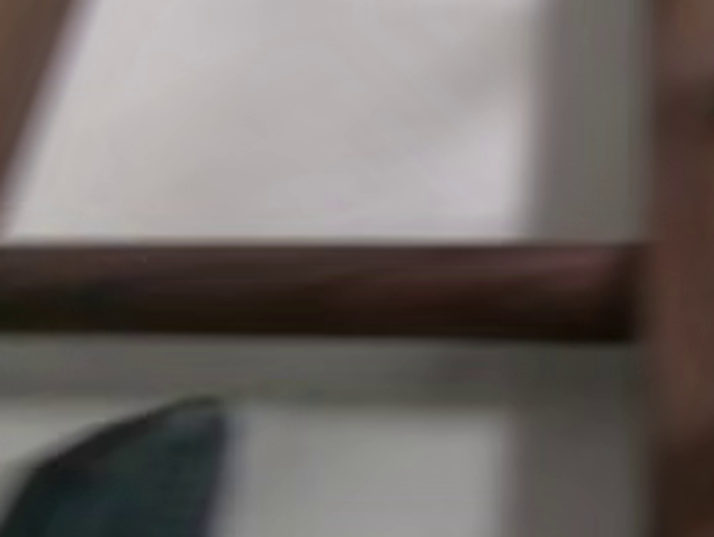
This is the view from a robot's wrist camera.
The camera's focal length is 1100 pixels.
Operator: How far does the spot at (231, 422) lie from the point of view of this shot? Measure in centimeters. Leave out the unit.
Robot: 11.0
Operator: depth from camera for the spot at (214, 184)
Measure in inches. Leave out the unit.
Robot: 5.2
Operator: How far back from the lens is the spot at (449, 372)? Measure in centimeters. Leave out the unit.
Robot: 10.9
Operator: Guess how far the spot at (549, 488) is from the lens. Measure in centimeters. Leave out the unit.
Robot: 10.0
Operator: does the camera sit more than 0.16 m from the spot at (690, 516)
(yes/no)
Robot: no
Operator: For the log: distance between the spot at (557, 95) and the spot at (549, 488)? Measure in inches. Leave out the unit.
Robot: 2.1
